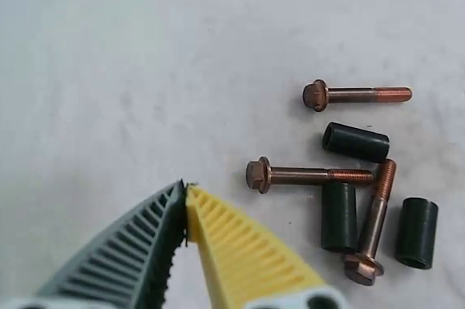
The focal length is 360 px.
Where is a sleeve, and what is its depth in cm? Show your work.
Pixel: (338, 215)
Edges: (339, 182), (339, 252)
Span in the image = 252 − 182 = 70 px
Physical span ≈ 3.8 cm
Distance from the camera = focal length × physical span ÷ span in the image = 360 × 3.8 ÷ 70 = 19.5 cm
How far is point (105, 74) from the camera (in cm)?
25.4
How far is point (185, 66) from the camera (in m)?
0.259
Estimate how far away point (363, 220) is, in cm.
21.1
